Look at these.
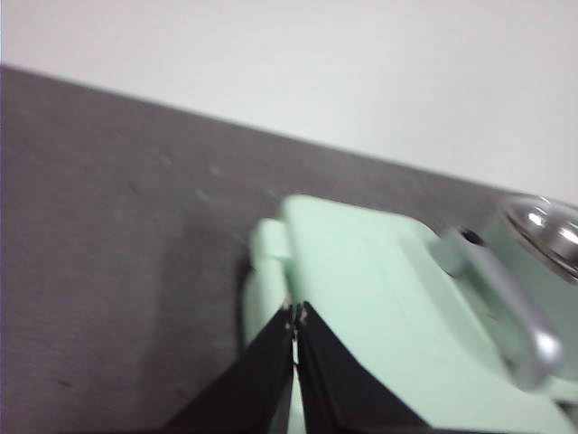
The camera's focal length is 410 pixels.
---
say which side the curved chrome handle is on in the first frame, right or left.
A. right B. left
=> A. right
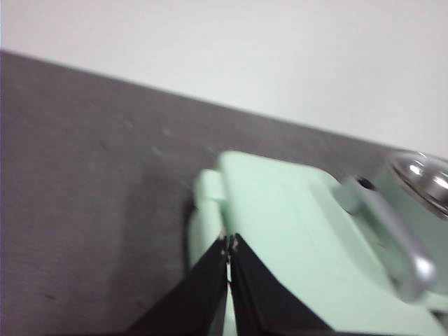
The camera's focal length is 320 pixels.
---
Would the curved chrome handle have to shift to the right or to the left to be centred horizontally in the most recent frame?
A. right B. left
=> B. left
